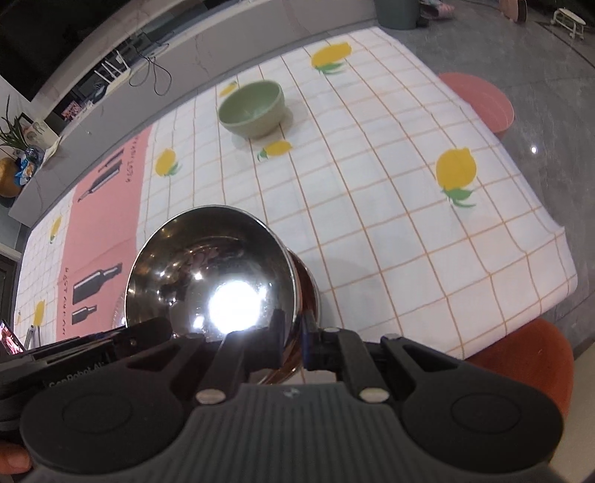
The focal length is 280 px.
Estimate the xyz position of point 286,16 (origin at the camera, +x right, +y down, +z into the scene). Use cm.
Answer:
(-3.7, -123.2, 107.8)

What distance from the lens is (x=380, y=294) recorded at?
0.254 metres

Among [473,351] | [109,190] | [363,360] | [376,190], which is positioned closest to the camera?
[363,360]

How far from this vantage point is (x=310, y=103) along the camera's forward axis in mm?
383

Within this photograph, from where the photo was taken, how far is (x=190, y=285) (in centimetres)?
19.4

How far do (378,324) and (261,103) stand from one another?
0.346 metres

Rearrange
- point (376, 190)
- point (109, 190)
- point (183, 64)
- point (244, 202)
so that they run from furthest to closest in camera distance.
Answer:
1. point (183, 64)
2. point (109, 190)
3. point (244, 202)
4. point (376, 190)

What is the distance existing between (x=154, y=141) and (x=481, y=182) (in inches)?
22.50

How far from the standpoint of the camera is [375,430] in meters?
0.045

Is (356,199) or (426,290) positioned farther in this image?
(356,199)

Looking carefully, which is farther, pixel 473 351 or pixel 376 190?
pixel 376 190

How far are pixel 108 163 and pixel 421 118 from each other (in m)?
0.661

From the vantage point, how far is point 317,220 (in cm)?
30.5

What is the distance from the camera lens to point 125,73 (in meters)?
1.168

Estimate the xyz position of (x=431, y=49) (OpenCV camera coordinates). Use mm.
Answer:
(638, -929, 919)

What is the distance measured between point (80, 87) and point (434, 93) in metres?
2.029

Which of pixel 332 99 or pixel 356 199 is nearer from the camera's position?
pixel 356 199

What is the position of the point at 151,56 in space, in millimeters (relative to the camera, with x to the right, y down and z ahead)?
(-801, -1094, 1134)

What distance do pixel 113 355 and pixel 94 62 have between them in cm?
195.1

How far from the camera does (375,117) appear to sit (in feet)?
1.098

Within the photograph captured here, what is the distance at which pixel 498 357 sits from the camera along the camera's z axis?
19.1cm

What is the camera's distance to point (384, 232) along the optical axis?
275mm

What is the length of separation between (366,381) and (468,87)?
805 mm
